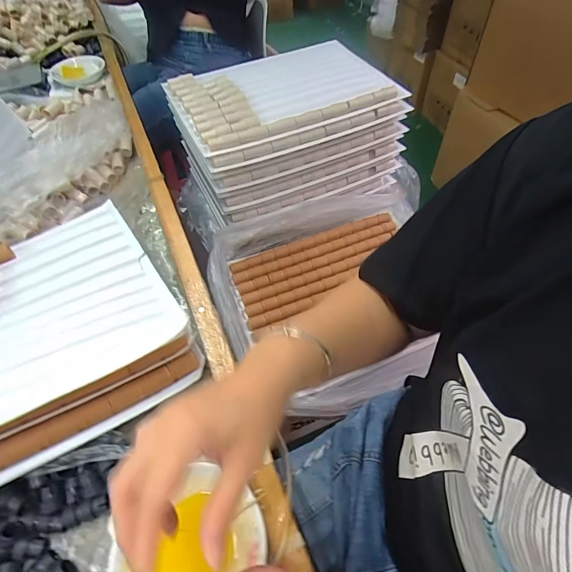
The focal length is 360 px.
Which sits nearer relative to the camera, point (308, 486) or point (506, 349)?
point (506, 349)

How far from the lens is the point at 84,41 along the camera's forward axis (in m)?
0.988

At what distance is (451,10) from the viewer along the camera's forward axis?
1612 millimetres

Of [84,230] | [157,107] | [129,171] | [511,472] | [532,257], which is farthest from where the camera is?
[157,107]

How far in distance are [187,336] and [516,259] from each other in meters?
0.336

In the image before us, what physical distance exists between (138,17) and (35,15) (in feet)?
1.533

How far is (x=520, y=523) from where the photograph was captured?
0.207m

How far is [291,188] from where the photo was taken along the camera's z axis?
78.2cm

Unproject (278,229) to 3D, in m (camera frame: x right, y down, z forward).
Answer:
(-0.017, -0.129, 0.817)

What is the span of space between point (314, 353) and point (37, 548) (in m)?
0.323

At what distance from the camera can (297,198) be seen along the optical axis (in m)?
0.811

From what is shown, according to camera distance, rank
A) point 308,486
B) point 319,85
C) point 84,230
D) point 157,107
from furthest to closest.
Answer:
point 157,107 → point 319,85 → point 84,230 → point 308,486

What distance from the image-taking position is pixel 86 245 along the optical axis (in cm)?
51.2

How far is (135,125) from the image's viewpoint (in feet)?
2.482

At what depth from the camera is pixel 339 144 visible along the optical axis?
0.746m

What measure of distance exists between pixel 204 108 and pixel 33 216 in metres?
0.370

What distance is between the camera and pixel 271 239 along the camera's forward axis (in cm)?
83.4

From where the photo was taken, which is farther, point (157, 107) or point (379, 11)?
point (379, 11)

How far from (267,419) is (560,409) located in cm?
16.4

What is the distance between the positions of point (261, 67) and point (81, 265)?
640mm

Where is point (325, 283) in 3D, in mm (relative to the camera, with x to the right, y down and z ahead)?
(83, -7, 764)

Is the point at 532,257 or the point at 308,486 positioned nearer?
the point at 532,257

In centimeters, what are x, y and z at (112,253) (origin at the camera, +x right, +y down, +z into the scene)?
(-24.1, -4.6, 49.9)
